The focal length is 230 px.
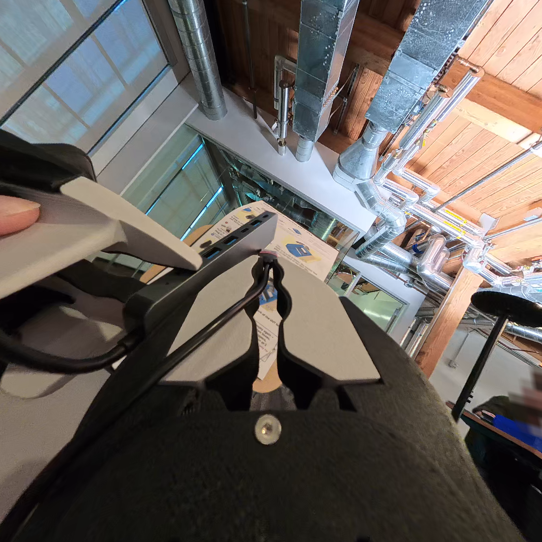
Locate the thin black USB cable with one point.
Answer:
[229, 314]

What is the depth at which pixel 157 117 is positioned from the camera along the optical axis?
3.052 metres

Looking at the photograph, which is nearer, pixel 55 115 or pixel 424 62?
pixel 424 62

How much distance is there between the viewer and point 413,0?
171.1cm

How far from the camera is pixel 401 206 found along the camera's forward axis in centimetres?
269.5

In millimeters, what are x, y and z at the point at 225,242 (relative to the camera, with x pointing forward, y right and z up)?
(132, -27, 17)

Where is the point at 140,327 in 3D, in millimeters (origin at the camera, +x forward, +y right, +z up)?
(83, -48, -21)

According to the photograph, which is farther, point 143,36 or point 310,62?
point 143,36

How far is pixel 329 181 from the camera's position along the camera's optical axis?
297.6 centimetres

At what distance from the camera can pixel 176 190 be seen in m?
4.503

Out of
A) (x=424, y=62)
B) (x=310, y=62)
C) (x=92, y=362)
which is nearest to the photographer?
(x=92, y=362)

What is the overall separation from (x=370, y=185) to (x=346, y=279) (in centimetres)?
226.8

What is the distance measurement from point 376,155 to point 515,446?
2635mm

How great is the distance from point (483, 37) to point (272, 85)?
228.4 centimetres

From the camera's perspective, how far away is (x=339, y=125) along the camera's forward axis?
118.22 inches

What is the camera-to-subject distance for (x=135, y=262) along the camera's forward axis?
14.225 ft

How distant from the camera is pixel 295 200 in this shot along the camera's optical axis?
3.862 metres

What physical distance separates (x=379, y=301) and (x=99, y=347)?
206.49 inches
